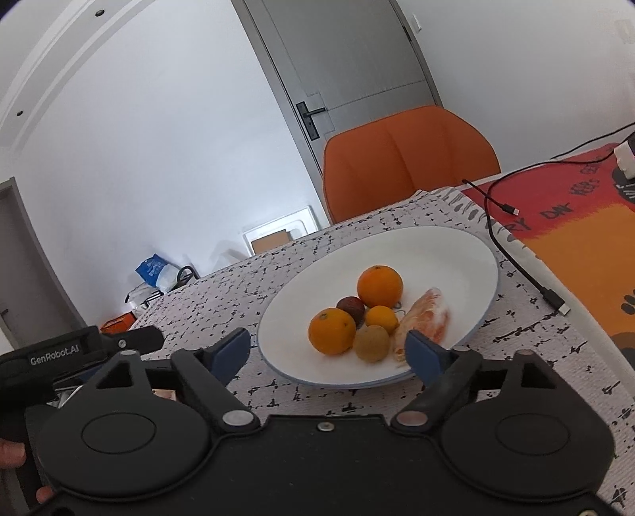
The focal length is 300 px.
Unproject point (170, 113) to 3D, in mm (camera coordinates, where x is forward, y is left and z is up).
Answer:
(1519, 985, 945)

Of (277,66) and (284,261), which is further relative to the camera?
(277,66)

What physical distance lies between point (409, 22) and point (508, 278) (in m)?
1.720

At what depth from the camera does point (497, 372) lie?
2.95 inches

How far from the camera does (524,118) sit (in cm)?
78.1

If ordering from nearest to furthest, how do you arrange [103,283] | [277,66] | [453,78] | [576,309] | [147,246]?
[576,309], [453,78], [277,66], [147,246], [103,283]

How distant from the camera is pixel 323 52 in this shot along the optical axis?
1.366 m

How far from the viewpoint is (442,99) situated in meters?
1.413

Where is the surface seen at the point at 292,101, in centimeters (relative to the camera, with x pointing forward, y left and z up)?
(149.4, 18.8, 90.6)

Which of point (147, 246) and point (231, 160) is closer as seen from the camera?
point (231, 160)

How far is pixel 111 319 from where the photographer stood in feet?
7.249

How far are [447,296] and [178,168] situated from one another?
189.1cm

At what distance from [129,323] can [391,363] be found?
250.5cm

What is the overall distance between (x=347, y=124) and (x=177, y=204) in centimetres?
120.1

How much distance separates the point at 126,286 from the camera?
6.742 feet

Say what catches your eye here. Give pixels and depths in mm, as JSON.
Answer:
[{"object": "plate", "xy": [468, 254], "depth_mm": 231}]

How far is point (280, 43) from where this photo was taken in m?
1.341

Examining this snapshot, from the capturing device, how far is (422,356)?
10.5cm
